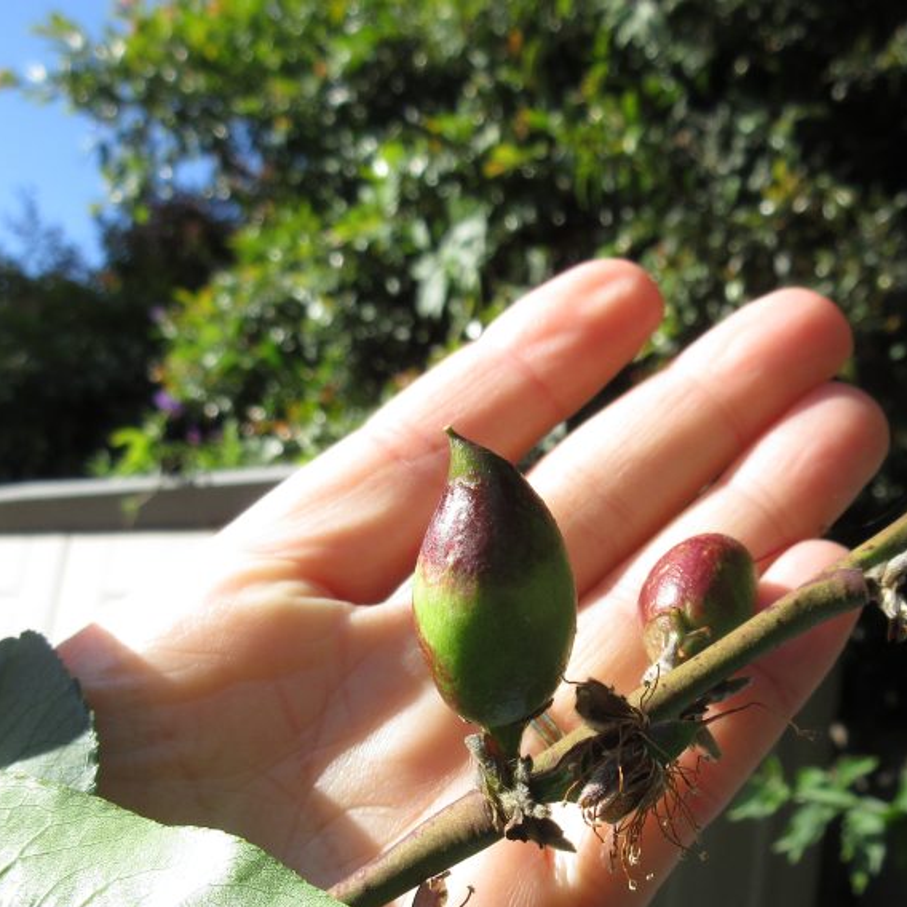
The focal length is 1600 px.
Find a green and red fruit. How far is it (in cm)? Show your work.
Location: (492, 594)
Opposite edges: (476, 444), (505, 751)
Span in the image = √((505 − 476)² + (751 − 444)²) = 308 px
Real span ≈ 2.8 cm
Depth = focal length × real span ÷ span in the image = 1600 × 2.8 ÷ 308 = 14.5 cm
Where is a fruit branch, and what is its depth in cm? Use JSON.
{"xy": [813, 596], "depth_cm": 14.8}
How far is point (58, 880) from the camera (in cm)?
14.3
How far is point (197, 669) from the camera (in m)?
0.236
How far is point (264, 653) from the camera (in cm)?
24.1
